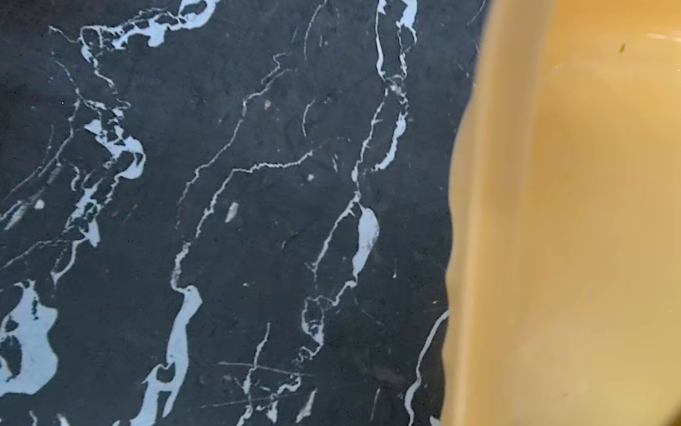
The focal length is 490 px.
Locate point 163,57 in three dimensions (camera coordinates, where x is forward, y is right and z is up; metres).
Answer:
(0.245, -0.070, 0.059)

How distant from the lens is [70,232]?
0.733 ft

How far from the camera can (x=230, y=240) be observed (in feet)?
0.690

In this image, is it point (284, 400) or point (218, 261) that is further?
point (218, 261)

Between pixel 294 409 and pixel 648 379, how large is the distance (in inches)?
4.89

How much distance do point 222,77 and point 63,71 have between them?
6.5 cm

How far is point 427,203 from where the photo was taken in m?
0.201

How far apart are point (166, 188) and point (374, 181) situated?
3.27 inches

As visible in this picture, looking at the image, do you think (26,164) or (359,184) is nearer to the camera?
(359,184)

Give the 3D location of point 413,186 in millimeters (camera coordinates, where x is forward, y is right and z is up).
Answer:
(204, 31, 10)

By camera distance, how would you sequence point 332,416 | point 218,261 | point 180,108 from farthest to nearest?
1. point 180,108
2. point 218,261
3. point 332,416

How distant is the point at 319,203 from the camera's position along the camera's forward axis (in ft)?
0.685

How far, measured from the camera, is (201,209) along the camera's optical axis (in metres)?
0.217

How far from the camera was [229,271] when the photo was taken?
206 mm

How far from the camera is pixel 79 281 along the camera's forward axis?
21.6 centimetres

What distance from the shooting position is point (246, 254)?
0.679 feet

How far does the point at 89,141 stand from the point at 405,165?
0.421ft

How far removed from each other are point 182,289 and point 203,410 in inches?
1.74

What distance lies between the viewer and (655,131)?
118 mm

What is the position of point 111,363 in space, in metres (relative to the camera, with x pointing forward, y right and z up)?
(0.202, -0.081, -0.054)

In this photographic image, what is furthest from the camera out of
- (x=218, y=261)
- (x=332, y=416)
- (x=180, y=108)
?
(x=180, y=108)

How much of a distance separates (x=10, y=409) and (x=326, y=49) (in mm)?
177

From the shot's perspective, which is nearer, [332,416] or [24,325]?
[332,416]
